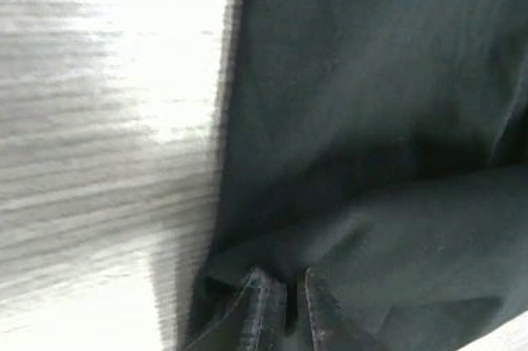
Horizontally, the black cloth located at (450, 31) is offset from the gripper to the right.
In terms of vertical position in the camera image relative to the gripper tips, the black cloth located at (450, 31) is further up.
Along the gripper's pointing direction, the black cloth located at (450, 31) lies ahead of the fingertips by 9cm.
